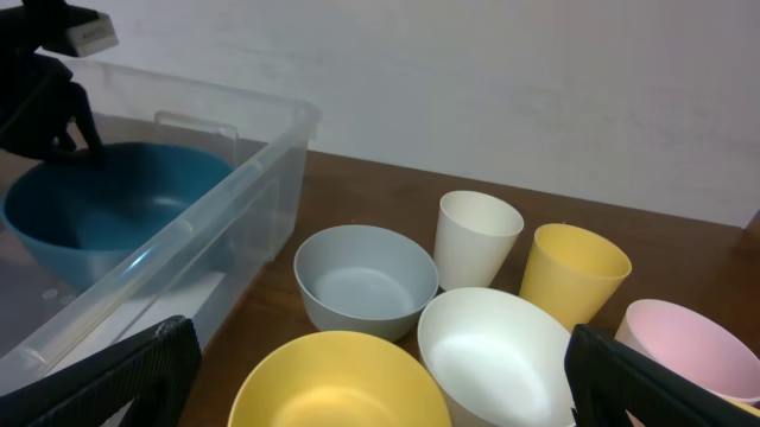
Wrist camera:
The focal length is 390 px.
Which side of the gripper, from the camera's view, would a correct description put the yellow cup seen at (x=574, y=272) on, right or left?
right
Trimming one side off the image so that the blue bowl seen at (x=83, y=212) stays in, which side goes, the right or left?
right
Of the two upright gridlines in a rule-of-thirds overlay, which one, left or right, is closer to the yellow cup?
right
